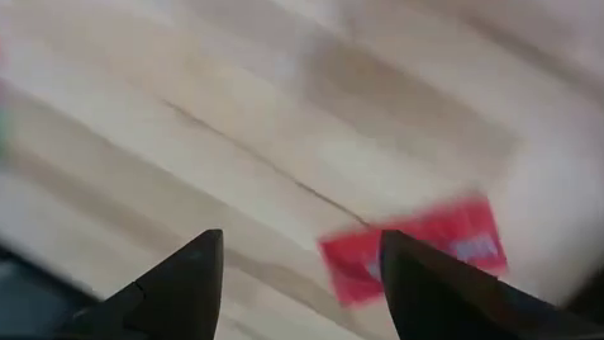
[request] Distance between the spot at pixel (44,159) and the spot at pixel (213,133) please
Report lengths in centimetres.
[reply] They're about 15.4 centimetres apart.
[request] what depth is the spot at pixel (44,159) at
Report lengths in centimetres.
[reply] Looks like 32.5 centimetres.
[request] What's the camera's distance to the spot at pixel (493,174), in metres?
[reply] Looks like 0.267 metres.
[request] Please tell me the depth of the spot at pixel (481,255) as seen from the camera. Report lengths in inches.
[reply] Around 11.1 inches.
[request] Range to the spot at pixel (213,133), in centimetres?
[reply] Around 29.2 centimetres.
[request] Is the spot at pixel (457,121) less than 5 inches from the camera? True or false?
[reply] False.
